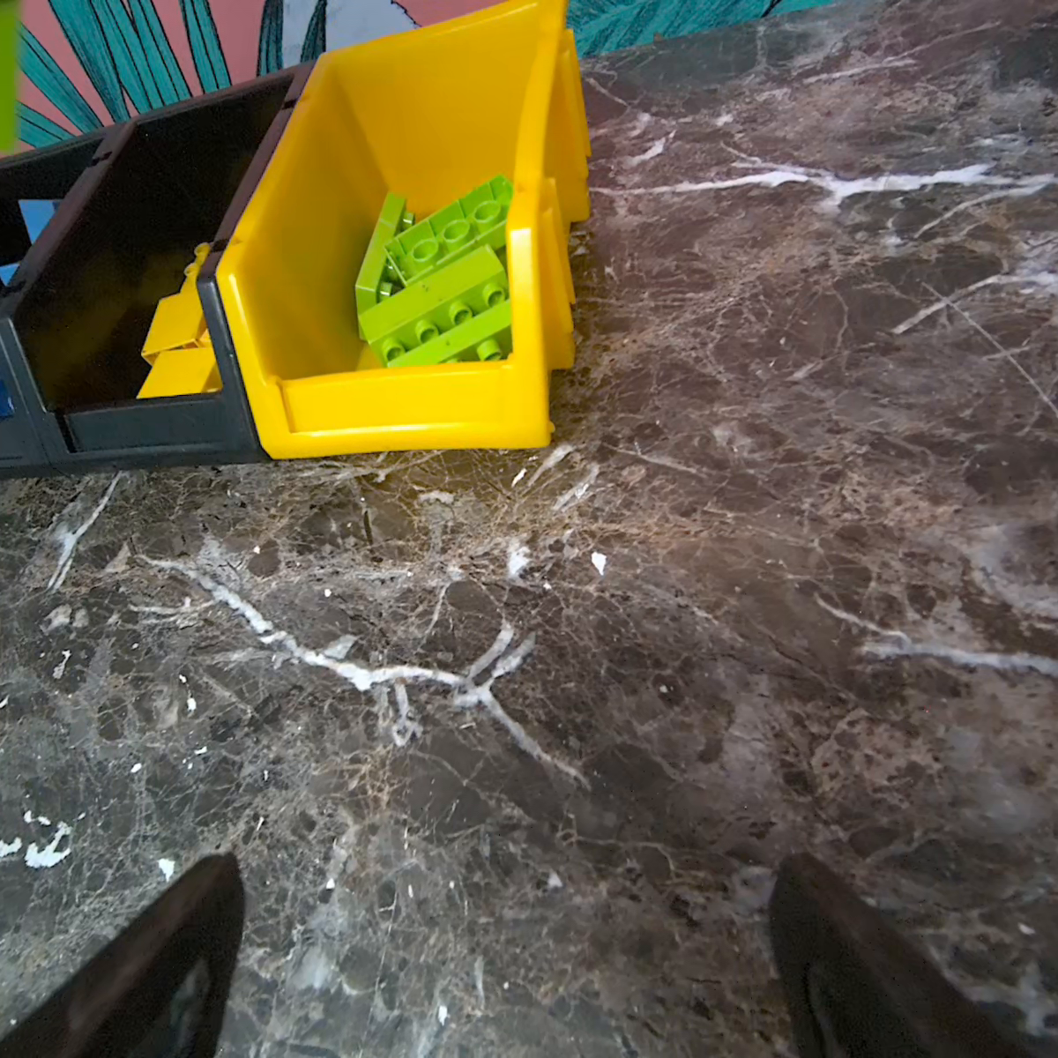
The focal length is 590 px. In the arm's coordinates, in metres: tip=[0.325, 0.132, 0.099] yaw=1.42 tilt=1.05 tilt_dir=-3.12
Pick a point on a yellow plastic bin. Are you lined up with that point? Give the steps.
Yellow plastic bin: pixel (451, 104)
Where the gripper would land if lowered vertically: (587, 910)
Gap right in the image ≈ -0.026 m
Gap up in the image ≈ 0.308 m
Image right, in the arm's axes = (cos(yaw), sin(yaw)) = (cos(1.42), sin(1.42)) = (0.150, 0.989)
Image up, in the arm's axes = (-sin(yaw), cos(yaw)) = (-0.989, 0.150)
Move = gap right · image right + gap up · image up = -0.026 · (0.150, 0.989) + 0.308 · (-0.989, 0.150) = (-0.309, 0.020) m
Goal = tip + move = (0.325, 0.132) + (-0.309, 0.020) = (0.016, 0.152) m
Length of the move = √((-0.309)² + 0.020²) = 0.310 m
Lined up (within 0.02 m)? 0.310 ≥ 0.02, so no
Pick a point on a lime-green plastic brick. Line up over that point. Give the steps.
Lime-green plastic brick: pixel (469, 222)
Where the gripper would land if lowered vertically: (587, 910)
Gap right in the image ≈ -0.023 m
Gap up in the image ≈ 0.247 m
Image right, in the arm's axes = (cos(yaw), sin(yaw)) = (cos(1.42), sin(1.42)) = (0.150, 0.989)
Image up, in the arm's axes = (-sin(yaw), cos(yaw)) = (-0.989, 0.150)
Move = gap right · image right + gap up · image up = -0.023 · (0.150, 0.989) + 0.247 · (-0.989, 0.150) = (-0.248, 0.014) m
Goal = tip + move = (0.325, 0.132) + (-0.248, 0.014) = (0.077, 0.146) m
Length of the move = √((-0.248)² + 0.014²) = 0.248 m
Lined up to begin with (within 0.02 m)? 0.248 ≥ 0.02, so no
